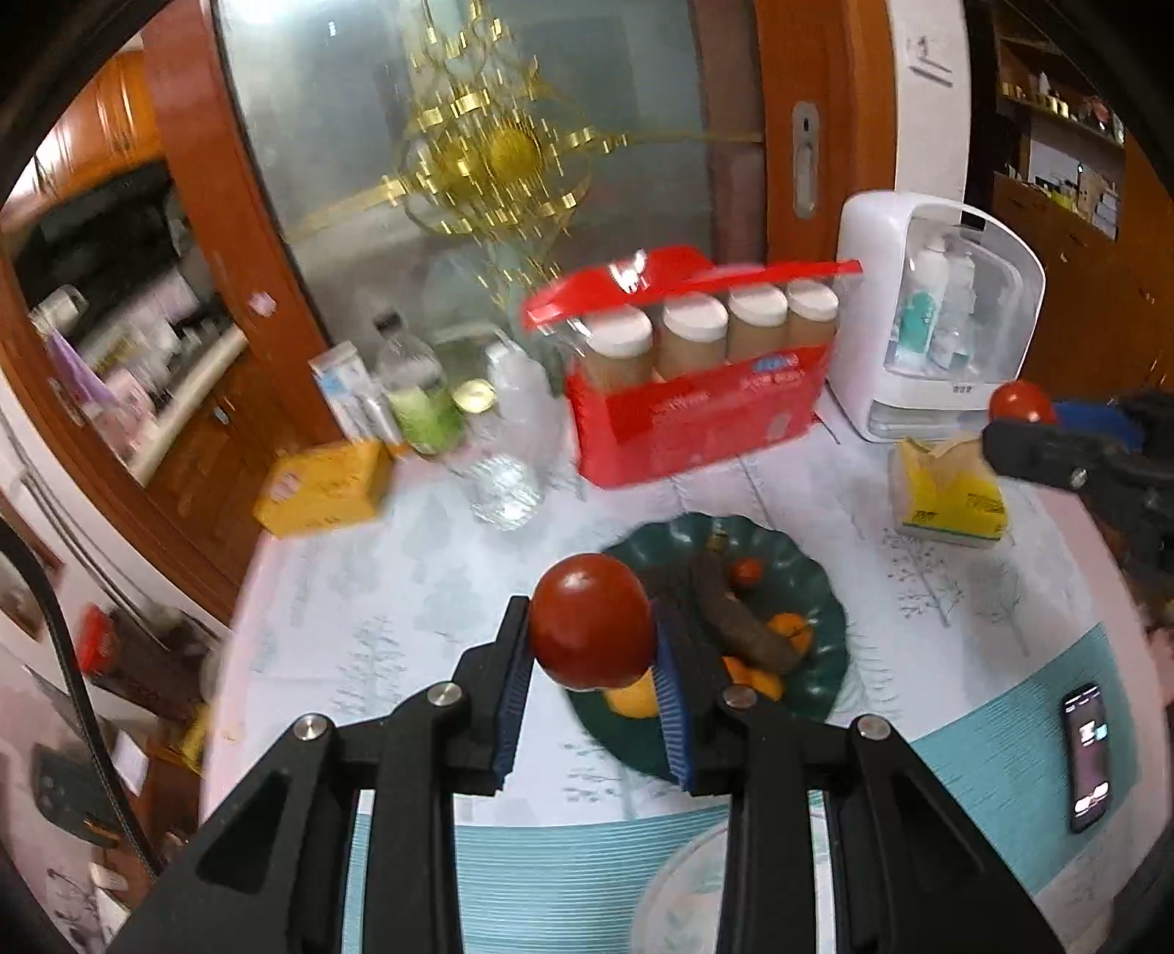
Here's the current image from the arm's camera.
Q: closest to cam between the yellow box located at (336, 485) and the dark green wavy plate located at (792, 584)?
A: The dark green wavy plate is closer.
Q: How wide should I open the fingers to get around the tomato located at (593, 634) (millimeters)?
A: 30mm
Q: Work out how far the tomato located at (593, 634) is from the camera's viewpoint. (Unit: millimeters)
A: Roughly 101mm.
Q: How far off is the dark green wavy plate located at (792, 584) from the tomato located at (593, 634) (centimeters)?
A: About 32cm.
